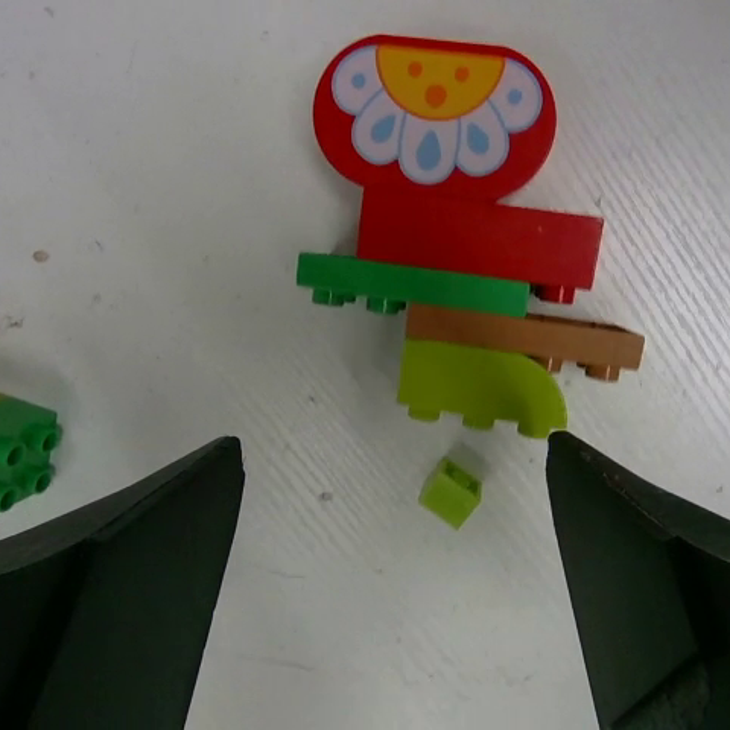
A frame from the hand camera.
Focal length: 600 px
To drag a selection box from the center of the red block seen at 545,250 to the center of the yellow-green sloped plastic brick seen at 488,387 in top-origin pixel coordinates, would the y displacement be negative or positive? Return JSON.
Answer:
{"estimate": "positive"}
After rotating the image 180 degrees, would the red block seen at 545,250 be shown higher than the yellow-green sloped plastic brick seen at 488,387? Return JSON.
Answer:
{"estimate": "no"}
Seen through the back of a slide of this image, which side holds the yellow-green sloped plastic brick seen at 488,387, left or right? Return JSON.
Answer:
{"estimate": "left"}
